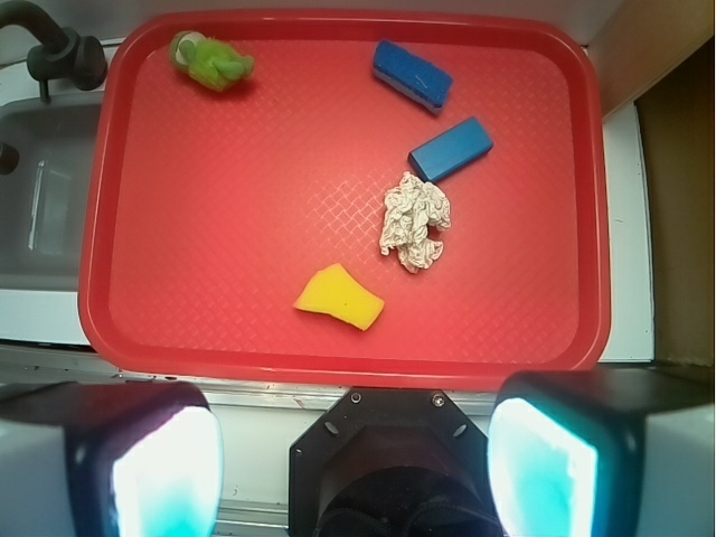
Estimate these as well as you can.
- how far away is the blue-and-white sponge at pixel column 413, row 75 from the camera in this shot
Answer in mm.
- Depth: 293 mm.
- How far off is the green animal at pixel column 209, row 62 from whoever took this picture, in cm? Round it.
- Estimated at 28 cm.
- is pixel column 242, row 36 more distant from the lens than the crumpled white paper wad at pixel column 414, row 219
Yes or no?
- Yes.
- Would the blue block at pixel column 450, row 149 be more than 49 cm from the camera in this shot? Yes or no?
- No.
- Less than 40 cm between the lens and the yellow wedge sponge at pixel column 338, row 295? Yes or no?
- Yes.
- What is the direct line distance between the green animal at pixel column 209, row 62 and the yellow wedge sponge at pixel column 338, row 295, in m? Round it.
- Looks like 0.21 m.
